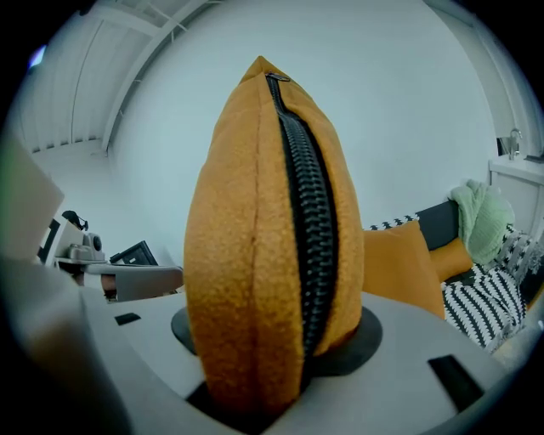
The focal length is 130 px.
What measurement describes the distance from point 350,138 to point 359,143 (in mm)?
43

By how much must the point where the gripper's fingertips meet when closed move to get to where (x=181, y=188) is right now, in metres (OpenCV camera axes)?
(-0.695, -0.274, 0.737)

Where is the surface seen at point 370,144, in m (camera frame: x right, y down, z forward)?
(0.426, -0.321, 0.446)

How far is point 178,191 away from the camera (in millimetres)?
861

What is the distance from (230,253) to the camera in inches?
2.00

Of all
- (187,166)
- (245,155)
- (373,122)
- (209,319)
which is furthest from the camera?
(187,166)

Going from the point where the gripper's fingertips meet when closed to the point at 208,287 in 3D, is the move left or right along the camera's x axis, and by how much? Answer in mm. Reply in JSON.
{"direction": "left", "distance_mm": 21}

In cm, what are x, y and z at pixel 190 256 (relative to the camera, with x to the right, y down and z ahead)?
(-3.8, 1.8, 5.2)

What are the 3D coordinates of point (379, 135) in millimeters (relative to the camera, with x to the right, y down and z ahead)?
(469, -363, 416)

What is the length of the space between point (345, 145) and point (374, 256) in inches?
18.67

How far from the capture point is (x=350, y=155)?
489 millimetres

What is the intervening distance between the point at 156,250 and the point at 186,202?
1153mm

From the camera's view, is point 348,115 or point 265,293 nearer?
point 265,293

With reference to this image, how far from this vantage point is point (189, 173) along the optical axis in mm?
779

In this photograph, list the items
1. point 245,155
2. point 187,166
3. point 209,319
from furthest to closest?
point 187,166 > point 245,155 > point 209,319

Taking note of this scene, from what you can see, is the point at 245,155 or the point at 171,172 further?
the point at 171,172

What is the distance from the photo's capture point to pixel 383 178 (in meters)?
0.476

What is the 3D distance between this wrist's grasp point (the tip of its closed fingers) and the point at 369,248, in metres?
0.510

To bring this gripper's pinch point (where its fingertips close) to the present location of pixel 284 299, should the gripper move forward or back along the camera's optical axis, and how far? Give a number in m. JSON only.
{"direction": "back", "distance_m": 0.061}

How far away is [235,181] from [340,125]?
0.632m

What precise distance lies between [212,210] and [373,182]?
26.64 inches

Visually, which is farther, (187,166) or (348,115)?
(187,166)

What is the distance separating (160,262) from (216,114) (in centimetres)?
199.8

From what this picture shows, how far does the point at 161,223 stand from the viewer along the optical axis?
3.564ft

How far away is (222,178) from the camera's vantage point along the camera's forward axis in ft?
0.206

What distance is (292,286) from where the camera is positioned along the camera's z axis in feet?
0.155

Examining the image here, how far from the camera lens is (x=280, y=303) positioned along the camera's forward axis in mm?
45
